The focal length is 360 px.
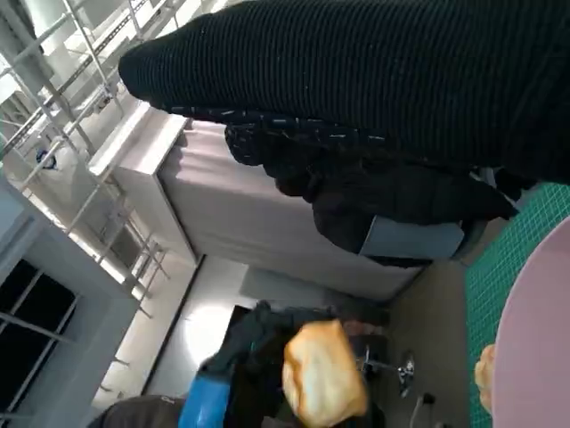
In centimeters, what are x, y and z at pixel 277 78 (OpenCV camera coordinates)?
(-0.1, -2.3, 6.2)

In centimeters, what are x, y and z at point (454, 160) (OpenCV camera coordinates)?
(2.8, -0.9, 5.9)

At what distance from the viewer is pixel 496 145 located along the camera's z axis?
0.06 meters

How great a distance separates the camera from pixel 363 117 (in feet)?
0.20

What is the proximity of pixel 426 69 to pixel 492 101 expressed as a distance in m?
0.01

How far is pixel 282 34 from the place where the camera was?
60mm

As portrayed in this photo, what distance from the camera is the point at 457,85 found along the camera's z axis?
5.3 cm

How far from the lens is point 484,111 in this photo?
53mm

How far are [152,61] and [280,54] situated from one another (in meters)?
0.03

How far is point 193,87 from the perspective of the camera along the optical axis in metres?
0.07

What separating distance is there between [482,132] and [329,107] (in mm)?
24

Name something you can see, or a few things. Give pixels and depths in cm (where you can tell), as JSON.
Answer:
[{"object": "bread", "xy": [322, 375]}, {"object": "glove", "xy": [401, 80], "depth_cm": 5.6}]

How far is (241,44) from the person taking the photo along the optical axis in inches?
2.48

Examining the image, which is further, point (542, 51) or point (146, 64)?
point (146, 64)

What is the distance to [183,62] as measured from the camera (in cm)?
6.8

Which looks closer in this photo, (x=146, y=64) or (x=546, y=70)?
(x=546, y=70)
